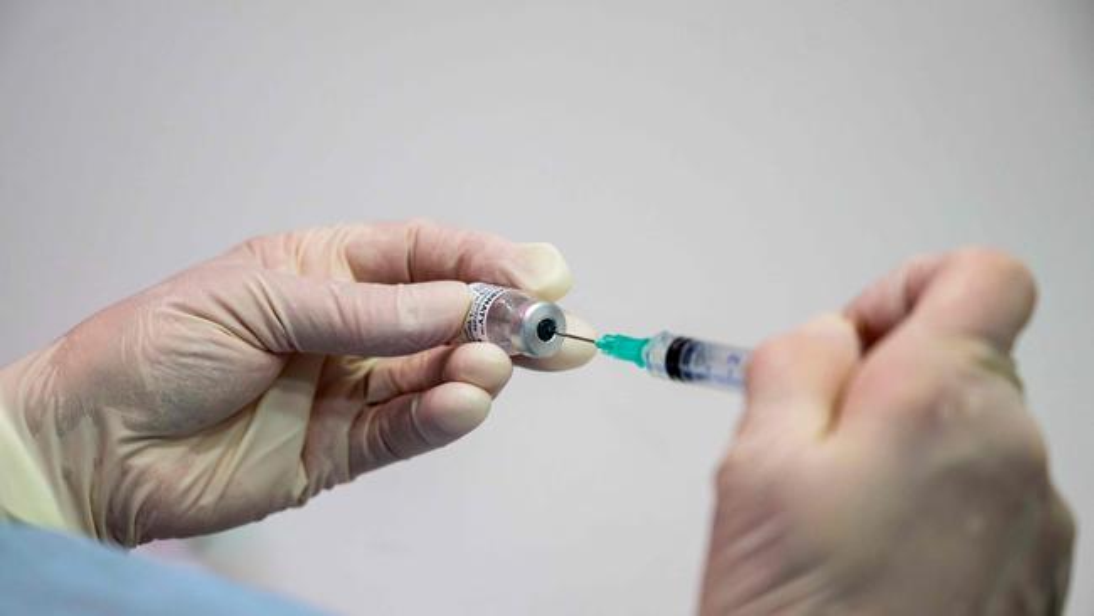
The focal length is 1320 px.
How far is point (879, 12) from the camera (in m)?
0.368
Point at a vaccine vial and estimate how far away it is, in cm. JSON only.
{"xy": [514, 320], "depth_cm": 31.9}
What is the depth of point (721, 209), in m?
0.386
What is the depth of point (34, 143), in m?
0.468
